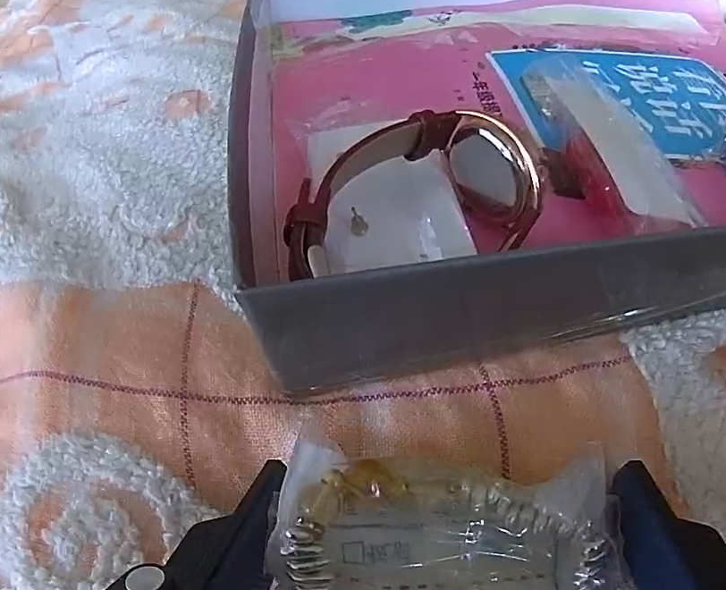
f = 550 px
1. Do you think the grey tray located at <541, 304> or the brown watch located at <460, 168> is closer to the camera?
The grey tray.
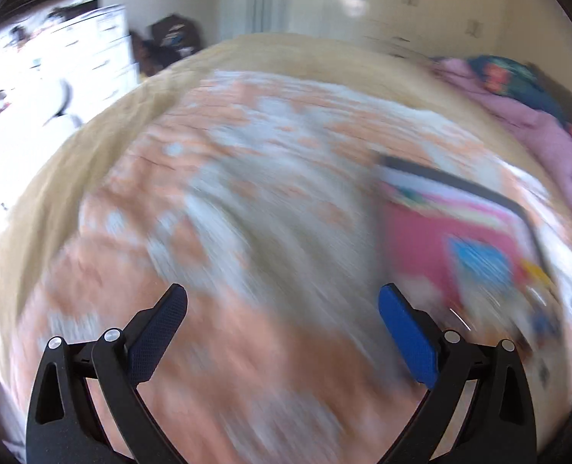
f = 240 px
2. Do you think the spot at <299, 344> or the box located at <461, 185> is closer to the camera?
The spot at <299, 344>.
